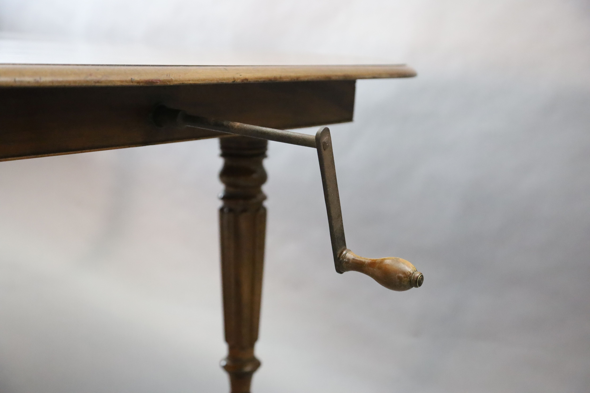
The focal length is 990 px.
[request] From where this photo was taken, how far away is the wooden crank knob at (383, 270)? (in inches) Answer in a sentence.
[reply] Its depth is about 41.3 inches.
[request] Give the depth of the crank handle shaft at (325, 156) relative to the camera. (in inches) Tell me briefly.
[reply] Maybe 42.8 inches.
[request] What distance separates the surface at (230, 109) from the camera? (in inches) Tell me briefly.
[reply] Roughly 54.6 inches from the viewpoint.
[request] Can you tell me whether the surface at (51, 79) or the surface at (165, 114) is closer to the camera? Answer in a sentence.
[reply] The surface at (51, 79) is nearer.
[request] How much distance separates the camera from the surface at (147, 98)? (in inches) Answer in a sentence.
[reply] The surface at (147, 98) sits about 48.9 inches away.
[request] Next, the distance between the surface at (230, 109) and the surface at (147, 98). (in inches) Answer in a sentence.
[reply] That's roughly 6.8 inches.
